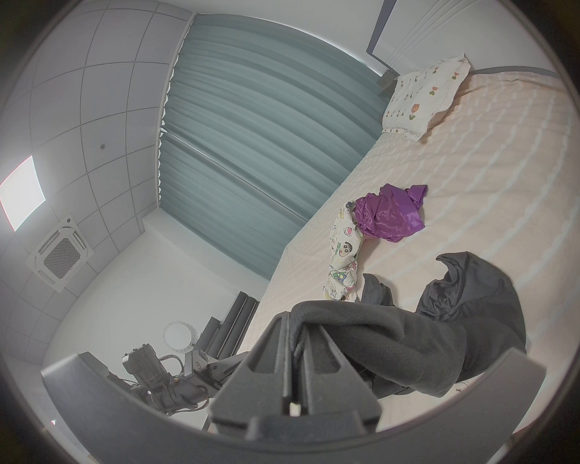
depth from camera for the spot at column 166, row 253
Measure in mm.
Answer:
2551
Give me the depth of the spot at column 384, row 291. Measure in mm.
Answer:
288
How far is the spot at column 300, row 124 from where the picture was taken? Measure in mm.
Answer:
1334
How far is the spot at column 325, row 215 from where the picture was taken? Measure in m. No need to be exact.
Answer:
1.18
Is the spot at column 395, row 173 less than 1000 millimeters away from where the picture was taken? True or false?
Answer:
True
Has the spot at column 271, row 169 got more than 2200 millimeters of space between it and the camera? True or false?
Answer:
False
